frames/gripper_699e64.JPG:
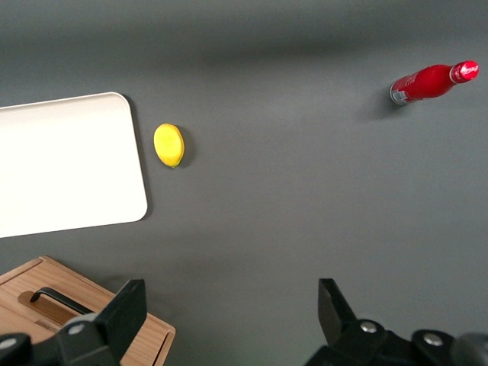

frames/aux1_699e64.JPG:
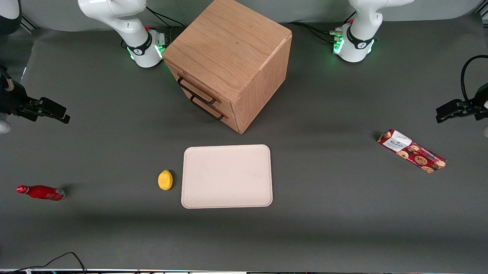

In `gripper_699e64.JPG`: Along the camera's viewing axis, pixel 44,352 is 3.7 inches out.
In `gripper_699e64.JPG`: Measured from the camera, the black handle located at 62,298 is 21.0 inches away.
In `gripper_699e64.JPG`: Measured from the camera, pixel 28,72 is 23.1 inches away.
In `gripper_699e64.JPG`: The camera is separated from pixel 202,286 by 26.0 inches.
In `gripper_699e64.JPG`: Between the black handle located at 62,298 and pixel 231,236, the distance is 13.2 inches.
